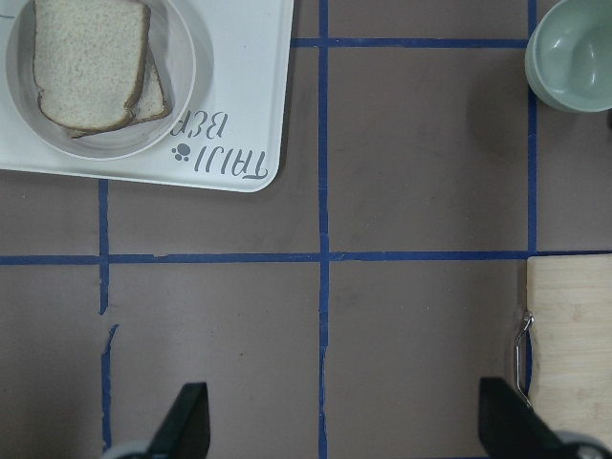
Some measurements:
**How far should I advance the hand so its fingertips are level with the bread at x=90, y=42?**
30 cm more.

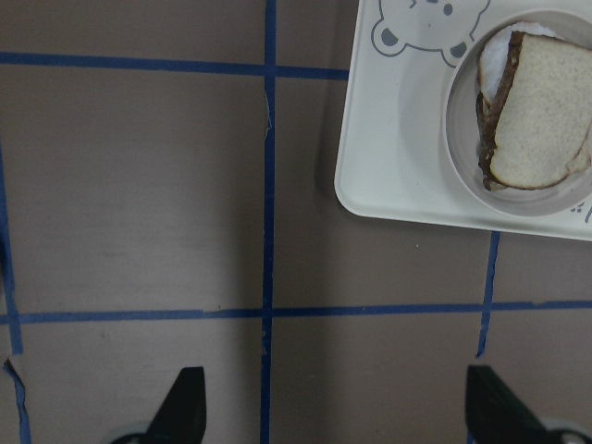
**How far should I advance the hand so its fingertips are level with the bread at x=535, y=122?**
25 cm more.

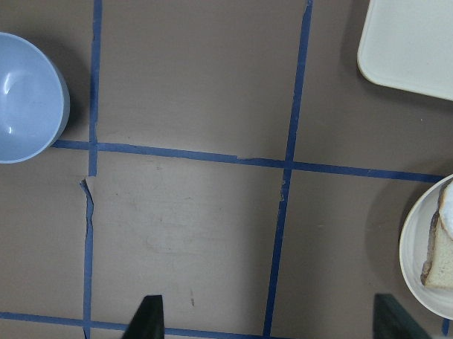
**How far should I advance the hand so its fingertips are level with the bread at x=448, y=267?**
26 cm more.

